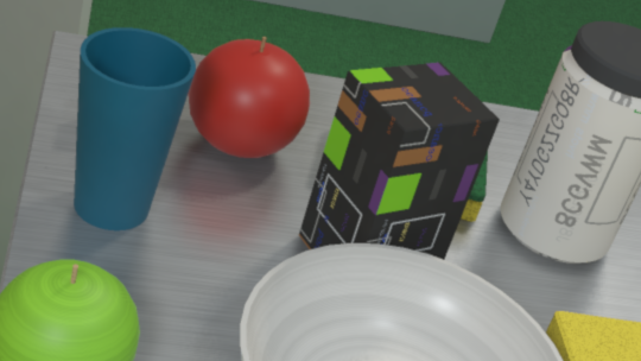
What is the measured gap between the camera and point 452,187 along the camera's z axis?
2.217 ft

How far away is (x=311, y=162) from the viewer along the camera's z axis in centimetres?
80.1

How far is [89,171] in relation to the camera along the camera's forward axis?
2.190 ft

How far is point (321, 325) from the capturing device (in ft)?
2.134

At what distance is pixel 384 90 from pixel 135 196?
15.9 centimetres

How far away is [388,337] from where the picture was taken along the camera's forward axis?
66.3 cm

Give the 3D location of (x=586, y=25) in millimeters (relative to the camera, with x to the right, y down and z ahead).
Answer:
(172, -100, 733)

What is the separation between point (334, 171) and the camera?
68.6cm

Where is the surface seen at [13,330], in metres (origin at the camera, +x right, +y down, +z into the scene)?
(-0.142, 0.070, 0.539)

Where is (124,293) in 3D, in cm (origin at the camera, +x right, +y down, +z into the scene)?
(-9.6, 5.5, 56.6)

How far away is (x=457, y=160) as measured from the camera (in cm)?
66.2

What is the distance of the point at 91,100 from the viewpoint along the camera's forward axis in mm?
637

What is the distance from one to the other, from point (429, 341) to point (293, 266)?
0.307ft

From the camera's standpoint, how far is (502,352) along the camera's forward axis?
2.137 feet
